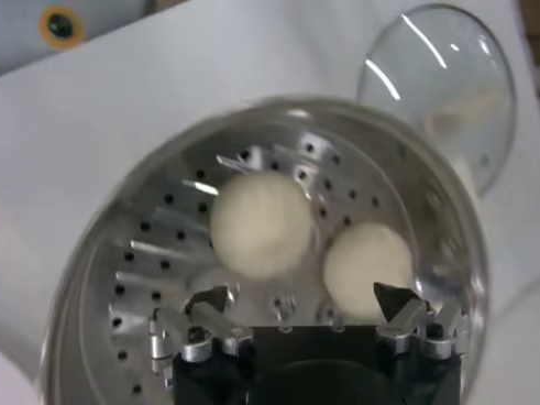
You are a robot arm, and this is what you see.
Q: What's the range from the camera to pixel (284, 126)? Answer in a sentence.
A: Relative to the camera, pixel (284, 126) sits at a depth of 27.5 centimeters.
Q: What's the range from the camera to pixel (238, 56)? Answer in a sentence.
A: Relative to the camera, pixel (238, 56) sits at a depth of 41.6 centimeters.
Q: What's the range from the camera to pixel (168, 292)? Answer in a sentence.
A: Relative to the camera, pixel (168, 292) sits at a depth of 26.1 centimeters.
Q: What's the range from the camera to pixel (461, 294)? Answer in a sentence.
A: Relative to the camera, pixel (461, 294) sits at a depth of 28.2 centimeters.
